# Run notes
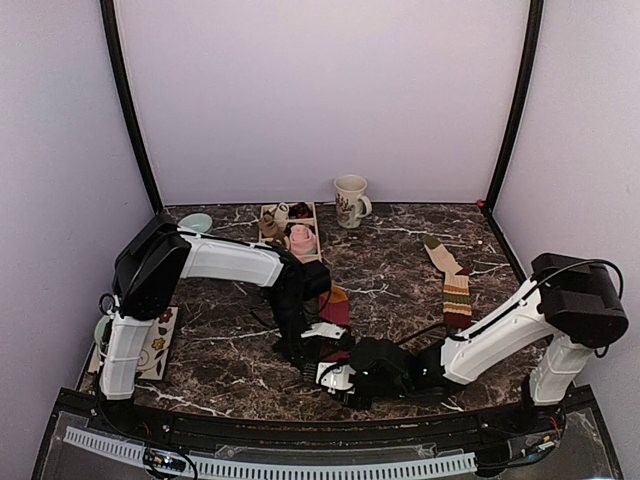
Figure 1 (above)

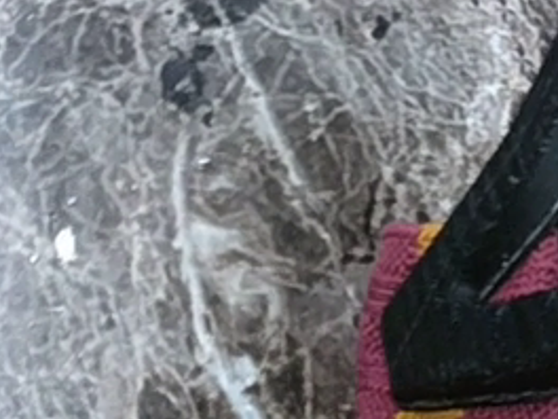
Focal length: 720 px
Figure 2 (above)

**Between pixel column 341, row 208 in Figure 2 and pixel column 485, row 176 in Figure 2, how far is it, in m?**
0.031 metres

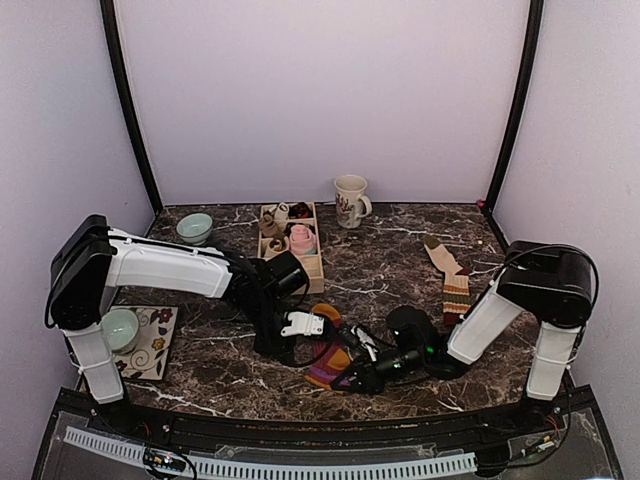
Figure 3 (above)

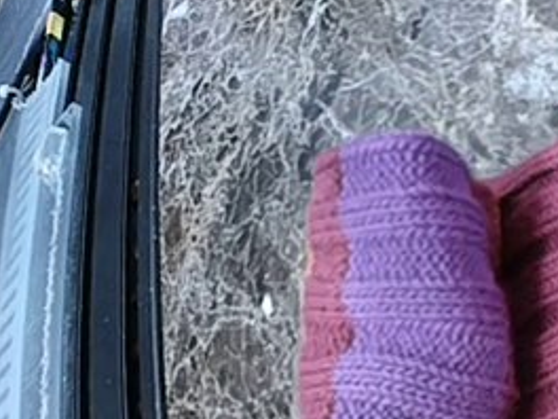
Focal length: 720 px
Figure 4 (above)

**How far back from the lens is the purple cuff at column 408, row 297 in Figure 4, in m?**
0.088 metres

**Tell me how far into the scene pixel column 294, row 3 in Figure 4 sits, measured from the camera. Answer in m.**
0.195 metres

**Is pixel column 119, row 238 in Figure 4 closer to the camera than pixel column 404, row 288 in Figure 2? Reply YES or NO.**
NO

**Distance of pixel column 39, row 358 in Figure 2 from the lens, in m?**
0.102 metres

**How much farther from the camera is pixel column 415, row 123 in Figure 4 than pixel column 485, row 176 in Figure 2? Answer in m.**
0.047 metres

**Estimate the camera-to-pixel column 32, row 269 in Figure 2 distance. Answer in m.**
0.106 metres

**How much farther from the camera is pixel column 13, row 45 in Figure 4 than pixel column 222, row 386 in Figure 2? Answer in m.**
0.389 metres

